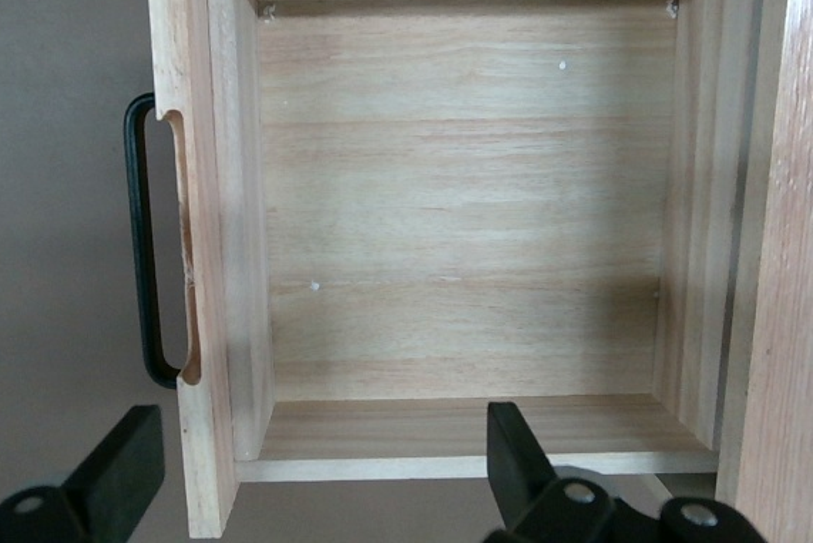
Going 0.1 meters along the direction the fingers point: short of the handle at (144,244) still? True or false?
true
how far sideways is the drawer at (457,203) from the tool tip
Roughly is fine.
0.08 meters right
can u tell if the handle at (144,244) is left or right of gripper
left
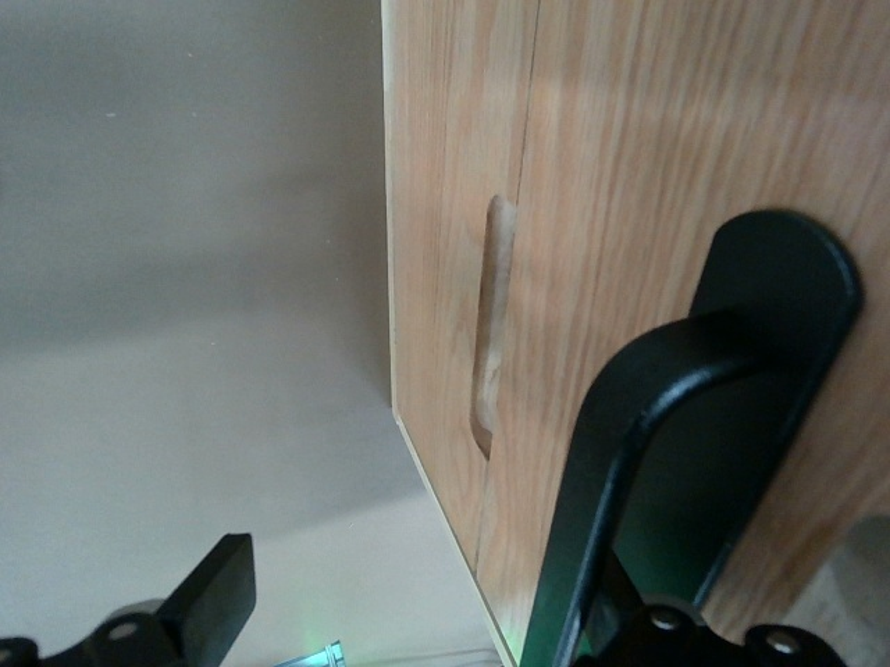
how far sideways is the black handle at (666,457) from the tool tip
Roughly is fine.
0.06 meters right
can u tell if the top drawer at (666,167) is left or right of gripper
right
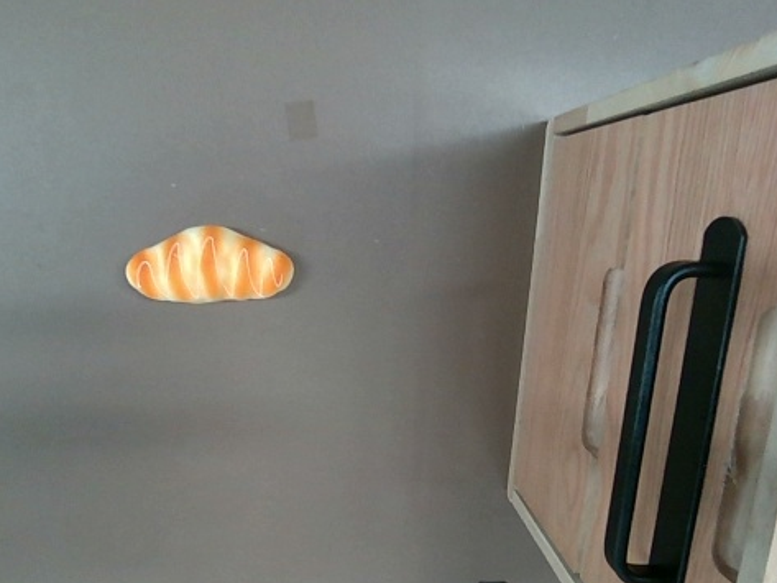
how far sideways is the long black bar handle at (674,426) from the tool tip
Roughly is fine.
0.19 meters right
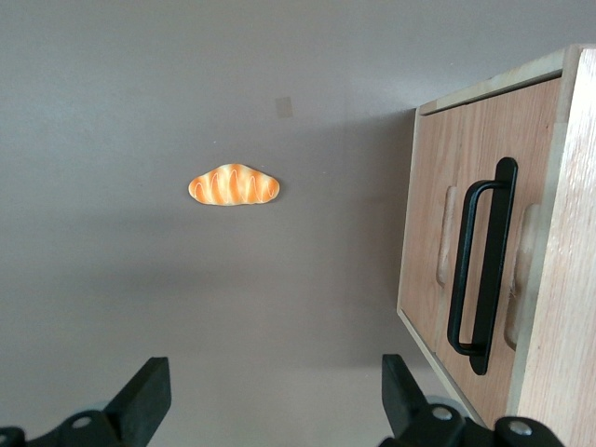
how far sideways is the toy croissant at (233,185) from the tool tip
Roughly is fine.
0.09 meters left
